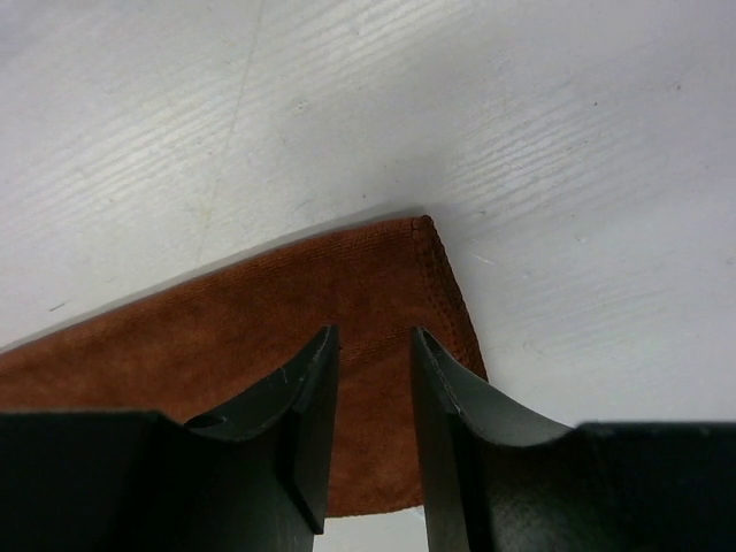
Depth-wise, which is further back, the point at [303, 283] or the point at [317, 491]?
I'd go with the point at [303, 283].
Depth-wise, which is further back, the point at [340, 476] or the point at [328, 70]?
I'd go with the point at [340, 476].
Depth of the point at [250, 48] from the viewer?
Estimated at 15.3 cm.
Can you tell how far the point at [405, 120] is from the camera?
Estimated at 15.8 cm.
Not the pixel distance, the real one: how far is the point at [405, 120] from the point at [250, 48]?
Looks like 5.8 cm.
